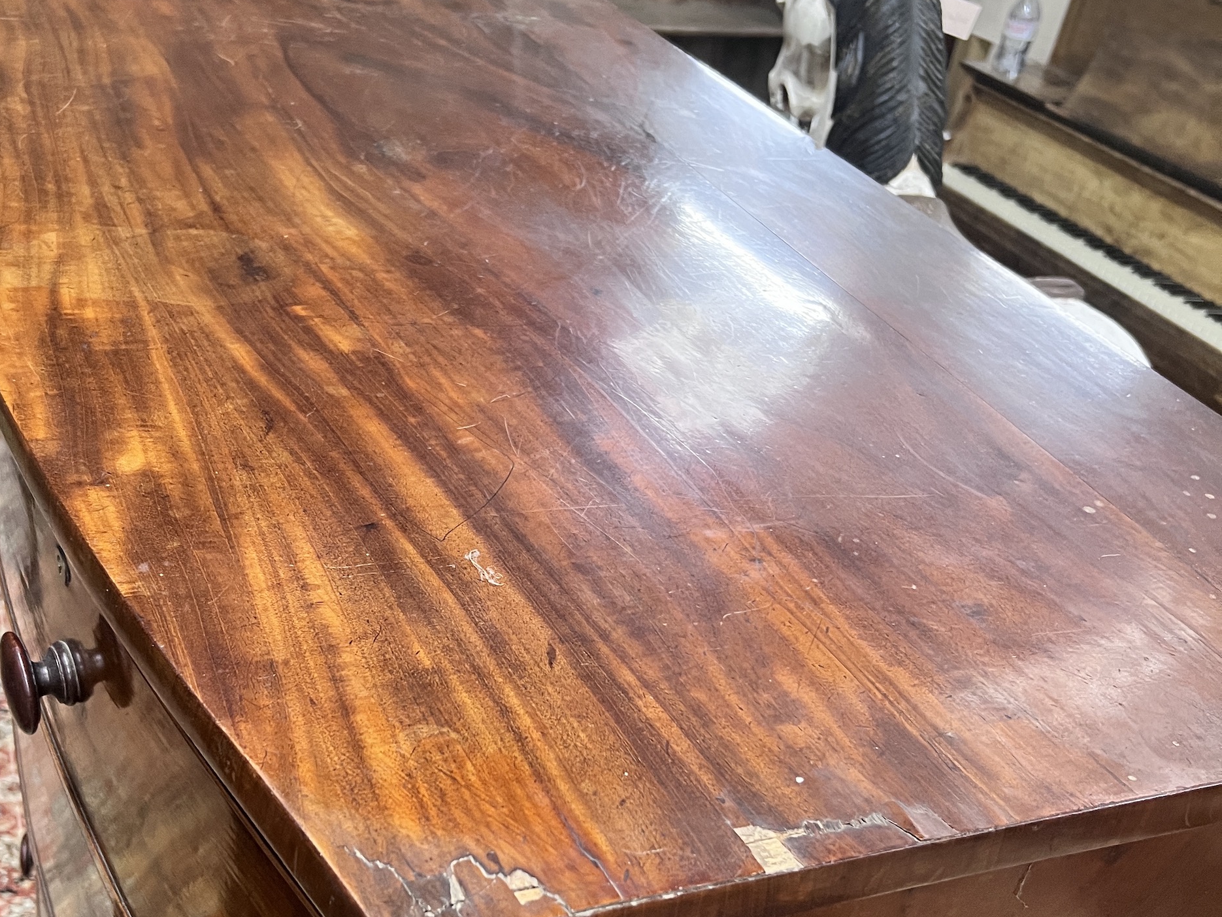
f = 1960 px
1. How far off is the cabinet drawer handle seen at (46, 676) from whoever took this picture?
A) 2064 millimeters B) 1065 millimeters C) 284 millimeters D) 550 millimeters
B
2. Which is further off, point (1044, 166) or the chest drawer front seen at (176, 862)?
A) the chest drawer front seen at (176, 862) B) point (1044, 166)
B
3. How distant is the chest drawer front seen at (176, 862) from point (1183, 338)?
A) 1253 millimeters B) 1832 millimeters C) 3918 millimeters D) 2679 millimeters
B
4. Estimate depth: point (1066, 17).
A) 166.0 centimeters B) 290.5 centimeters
B
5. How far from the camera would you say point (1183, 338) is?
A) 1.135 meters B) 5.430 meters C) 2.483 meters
C
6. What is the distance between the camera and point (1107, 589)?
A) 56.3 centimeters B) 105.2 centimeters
B
